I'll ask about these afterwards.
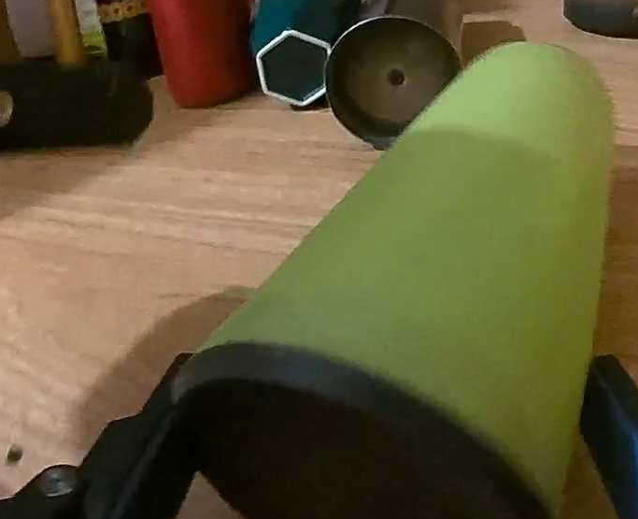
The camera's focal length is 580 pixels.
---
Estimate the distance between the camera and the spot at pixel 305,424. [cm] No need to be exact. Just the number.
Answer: 8
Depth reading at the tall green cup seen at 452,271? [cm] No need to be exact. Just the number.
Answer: 9
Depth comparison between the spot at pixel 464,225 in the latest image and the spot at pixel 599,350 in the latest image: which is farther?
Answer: spot at pixel 599,350 in the latest image
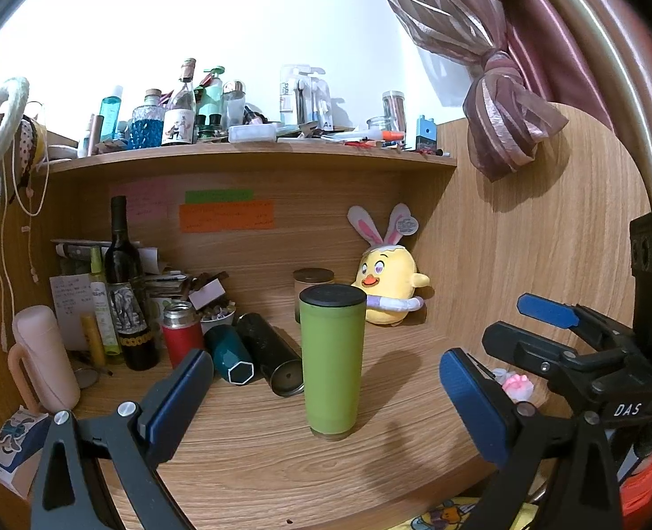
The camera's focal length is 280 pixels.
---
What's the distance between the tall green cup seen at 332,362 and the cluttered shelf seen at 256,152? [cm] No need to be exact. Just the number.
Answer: 30
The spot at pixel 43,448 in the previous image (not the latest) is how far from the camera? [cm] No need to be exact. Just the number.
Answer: 15
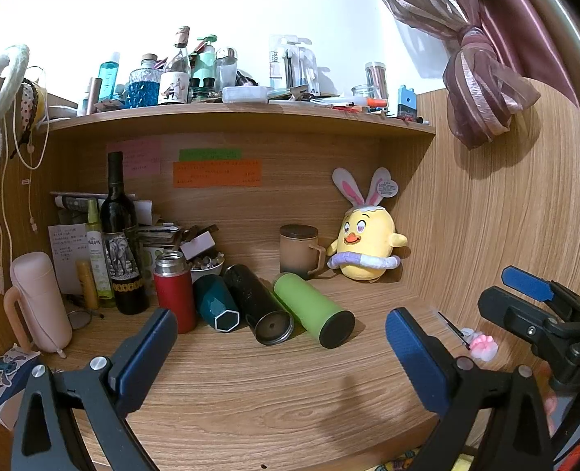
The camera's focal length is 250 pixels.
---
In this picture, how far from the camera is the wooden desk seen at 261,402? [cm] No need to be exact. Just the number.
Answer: 25
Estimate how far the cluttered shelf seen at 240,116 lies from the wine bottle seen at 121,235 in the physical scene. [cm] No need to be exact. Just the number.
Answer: 28
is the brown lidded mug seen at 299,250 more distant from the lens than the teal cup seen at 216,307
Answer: yep
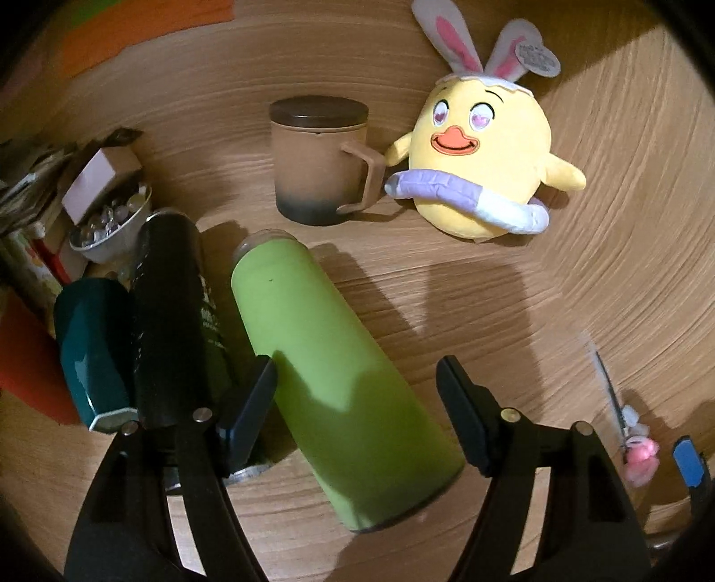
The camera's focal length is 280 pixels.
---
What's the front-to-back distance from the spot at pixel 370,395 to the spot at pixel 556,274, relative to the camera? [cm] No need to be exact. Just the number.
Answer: 15
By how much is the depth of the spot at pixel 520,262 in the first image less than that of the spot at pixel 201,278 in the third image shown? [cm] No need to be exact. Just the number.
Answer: 32
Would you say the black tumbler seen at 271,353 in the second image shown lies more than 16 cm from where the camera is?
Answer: yep
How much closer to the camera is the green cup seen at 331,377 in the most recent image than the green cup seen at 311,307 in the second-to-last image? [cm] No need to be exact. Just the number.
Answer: 26
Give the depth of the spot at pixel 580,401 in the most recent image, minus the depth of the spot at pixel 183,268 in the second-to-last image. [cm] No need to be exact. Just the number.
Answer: -18
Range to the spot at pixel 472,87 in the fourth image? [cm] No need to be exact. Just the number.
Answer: 18
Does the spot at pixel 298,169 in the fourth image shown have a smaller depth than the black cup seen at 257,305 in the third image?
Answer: yep
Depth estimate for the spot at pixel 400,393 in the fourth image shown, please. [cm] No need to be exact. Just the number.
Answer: 11
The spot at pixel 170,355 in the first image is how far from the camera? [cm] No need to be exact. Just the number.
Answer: 17
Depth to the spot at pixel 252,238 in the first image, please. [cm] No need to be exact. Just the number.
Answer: 22
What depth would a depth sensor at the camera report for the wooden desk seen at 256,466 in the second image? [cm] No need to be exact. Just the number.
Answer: 23
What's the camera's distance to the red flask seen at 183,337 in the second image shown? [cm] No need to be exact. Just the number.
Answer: 34
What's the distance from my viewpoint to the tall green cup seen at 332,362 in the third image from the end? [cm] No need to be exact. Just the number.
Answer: 25
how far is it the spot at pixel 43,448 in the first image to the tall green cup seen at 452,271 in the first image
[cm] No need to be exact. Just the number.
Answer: 13
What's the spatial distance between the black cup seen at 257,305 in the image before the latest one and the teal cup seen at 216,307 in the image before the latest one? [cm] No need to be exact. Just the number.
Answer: 7
